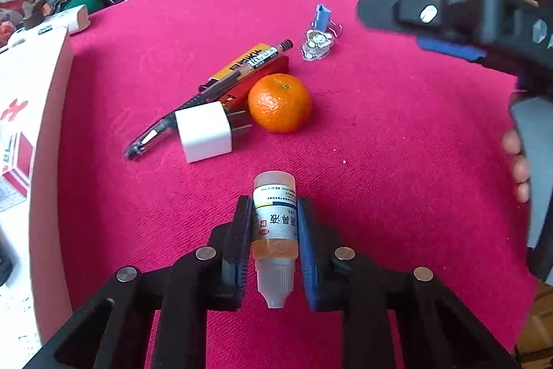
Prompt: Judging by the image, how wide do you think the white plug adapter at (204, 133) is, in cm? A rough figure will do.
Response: 3cm, roughly.

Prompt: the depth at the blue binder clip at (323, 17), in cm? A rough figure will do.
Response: Roughly 22cm from the viewpoint.

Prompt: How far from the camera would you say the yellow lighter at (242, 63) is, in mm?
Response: Maybe 195mm.

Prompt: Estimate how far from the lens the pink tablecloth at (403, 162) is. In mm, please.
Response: 166mm.

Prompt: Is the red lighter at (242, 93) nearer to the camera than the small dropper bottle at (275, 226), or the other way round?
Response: The small dropper bottle sits closer.

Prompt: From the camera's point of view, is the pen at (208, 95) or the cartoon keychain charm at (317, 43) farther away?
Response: I'd go with the cartoon keychain charm.

